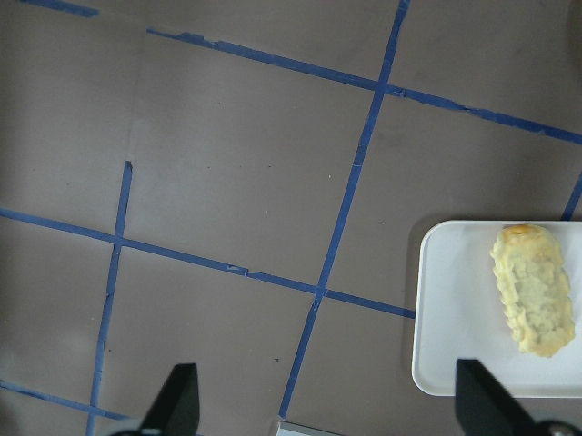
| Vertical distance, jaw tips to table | 0.32 m. |
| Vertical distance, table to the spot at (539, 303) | 0.04 m. |
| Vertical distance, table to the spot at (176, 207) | 0.00 m. |
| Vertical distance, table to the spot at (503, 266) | 0.03 m. |
